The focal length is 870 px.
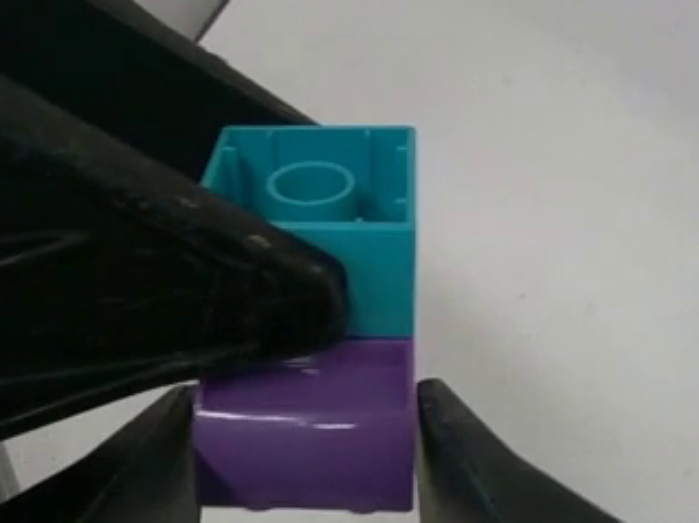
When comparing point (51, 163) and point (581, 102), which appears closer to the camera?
point (51, 163)

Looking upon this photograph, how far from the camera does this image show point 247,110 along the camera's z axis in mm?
145

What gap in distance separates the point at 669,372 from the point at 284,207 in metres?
0.259

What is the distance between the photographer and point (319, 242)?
0.390ft

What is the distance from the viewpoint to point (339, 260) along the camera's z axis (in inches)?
4.71

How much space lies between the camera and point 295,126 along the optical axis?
0.145 meters

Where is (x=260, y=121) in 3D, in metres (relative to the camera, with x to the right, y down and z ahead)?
(-0.015, -0.023, 0.146)

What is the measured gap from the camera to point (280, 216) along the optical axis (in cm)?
12.6

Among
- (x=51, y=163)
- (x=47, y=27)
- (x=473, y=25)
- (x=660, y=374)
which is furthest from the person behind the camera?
(x=473, y=25)

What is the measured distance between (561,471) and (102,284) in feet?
0.923

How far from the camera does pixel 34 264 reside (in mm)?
108

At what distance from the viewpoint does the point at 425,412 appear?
0.412ft

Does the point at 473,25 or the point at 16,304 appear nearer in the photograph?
the point at 16,304

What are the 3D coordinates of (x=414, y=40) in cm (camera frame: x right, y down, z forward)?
(3.6, -12.3, 48.9)

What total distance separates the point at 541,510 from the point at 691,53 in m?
0.342

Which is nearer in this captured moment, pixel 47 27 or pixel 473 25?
pixel 47 27

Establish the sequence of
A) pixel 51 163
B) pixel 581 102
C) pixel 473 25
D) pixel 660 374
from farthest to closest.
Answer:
pixel 473 25 > pixel 581 102 > pixel 660 374 > pixel 51 163

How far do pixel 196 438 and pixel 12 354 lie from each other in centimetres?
2.8

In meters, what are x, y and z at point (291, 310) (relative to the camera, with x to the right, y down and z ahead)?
(-0.008, 0.007, 0.116)

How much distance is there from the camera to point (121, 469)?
100 millimetres

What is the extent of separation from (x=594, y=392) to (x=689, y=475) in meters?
0.050

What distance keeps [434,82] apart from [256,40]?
163mm

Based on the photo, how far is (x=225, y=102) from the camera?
5.69 inches
